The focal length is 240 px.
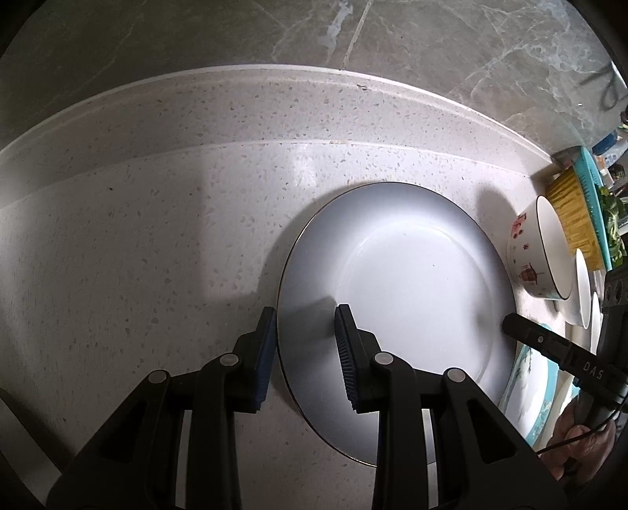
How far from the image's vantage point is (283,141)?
188 millimetres

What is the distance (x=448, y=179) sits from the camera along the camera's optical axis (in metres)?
0.230

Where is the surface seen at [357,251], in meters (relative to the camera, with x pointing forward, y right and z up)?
(0.166, 0.034, 0.005)

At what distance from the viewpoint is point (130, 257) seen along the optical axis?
0.139 m

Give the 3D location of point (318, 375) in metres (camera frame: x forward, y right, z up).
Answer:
(0.134, 0.006, -0.070)

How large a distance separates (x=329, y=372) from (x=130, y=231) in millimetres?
166

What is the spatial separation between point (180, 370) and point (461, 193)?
0.311 meters

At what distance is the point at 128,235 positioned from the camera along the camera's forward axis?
14.1cm

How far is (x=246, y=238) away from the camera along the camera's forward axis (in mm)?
162

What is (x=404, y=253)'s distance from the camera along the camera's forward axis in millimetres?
178

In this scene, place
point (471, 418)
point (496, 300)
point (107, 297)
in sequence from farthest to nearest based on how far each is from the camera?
point (496, 300) > point (107, 297) > point (471, 418)

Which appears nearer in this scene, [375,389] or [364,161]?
[375,389]

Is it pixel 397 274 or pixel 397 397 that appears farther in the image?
pixel 397 274

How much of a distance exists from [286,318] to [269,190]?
9.4cm

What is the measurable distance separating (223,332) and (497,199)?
1.158 feet

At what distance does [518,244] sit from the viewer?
0.648ft

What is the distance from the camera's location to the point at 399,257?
17.7 cm

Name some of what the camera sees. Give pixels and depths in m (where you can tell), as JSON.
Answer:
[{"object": "pale grey plate", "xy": [404, 283], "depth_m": 0.174}, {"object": "yellow ribbed dish", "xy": [573, 208]}]
